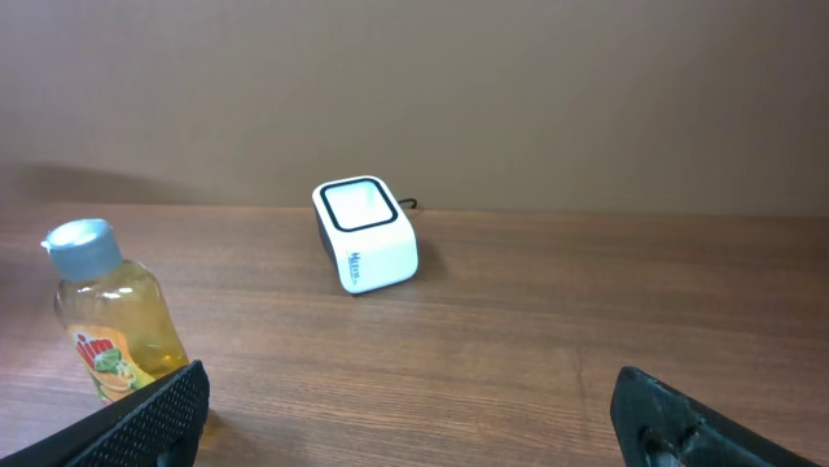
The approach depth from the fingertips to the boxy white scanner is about 0.33 meters.
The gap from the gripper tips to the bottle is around 0.23 meters.
